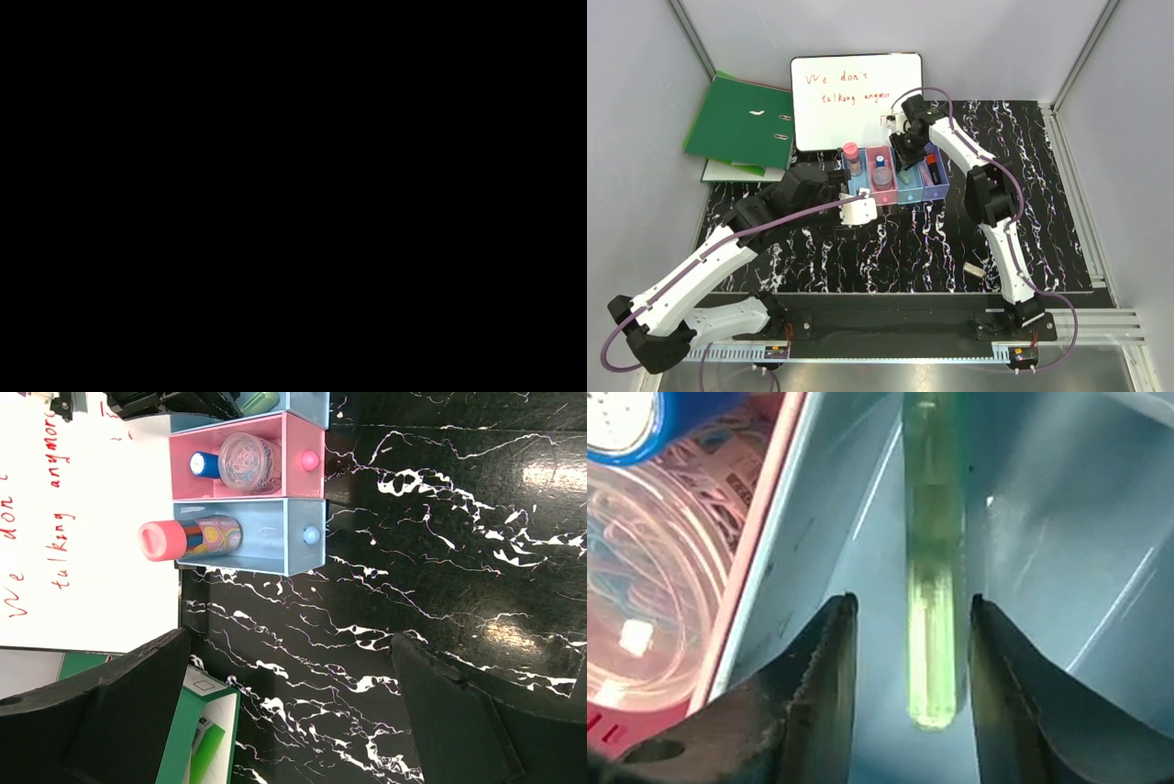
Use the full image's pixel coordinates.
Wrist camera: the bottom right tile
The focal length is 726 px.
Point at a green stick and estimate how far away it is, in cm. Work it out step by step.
Pixel: (931, 496)
Edge pixels: (908, 550), (964, 550)
Span in the image = 964 - 908 = 56 px
Physical span ~ 1.3 cm
Depth = focal length * physical span / span in the image = 726 * 1.3 / 56 = 16.9 cm
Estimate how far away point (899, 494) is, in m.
0.179
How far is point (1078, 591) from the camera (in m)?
0.175
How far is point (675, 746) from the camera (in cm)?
7.6
